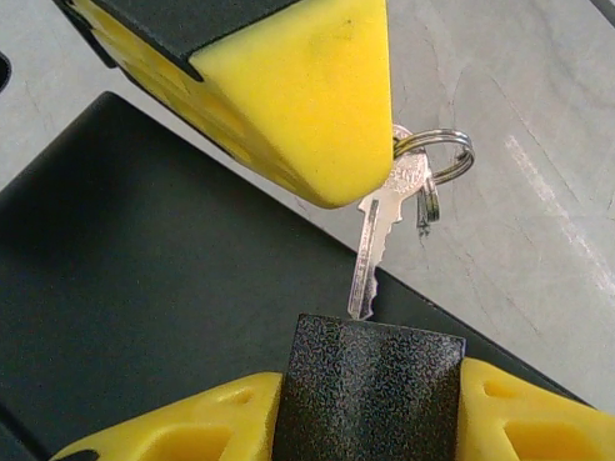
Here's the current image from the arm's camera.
**Question:** does the gripper's pointing line pass within 40 millimetres of the key seen at x=378, y=235
Return a boolean.
**Answer:** true

**Question:** So how far away from us is the padlock seen at x=369, y=404 in this picture?
**Answer:** 83 millimetres

**Question:** Where along the depth axis is the key seen at x=378, y=235, counting from the camera?
**Answer:** 105 millimetres

